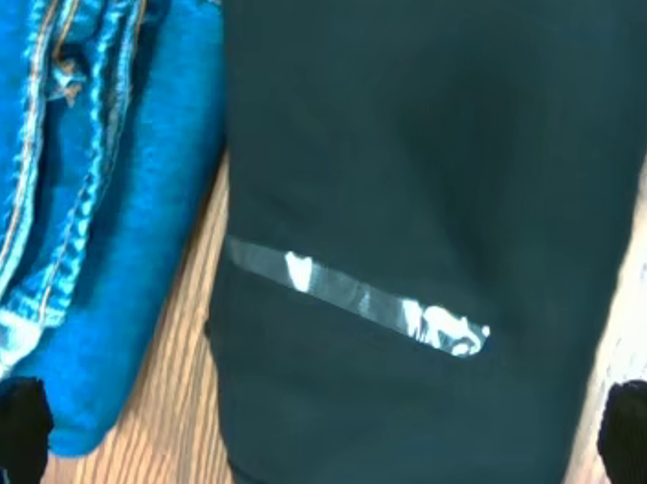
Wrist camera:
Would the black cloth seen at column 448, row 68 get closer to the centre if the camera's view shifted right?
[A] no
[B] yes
[B]
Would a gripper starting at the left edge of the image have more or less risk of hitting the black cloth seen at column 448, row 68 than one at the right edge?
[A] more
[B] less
[B]
